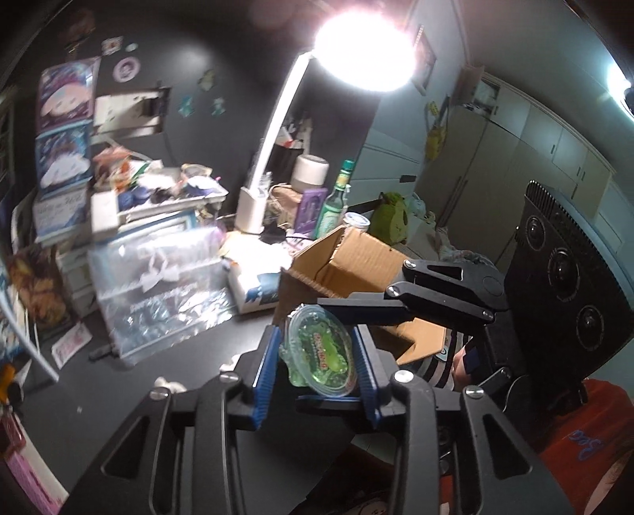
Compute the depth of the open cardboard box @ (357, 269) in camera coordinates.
Roughly 38.0 cm from the viewpoint.
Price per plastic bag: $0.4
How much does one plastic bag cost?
One plastic bag costs $0.4.
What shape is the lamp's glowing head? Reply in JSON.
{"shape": "round"}
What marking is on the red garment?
Blue lettering
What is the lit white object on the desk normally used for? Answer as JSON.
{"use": "lighting up the desk"}
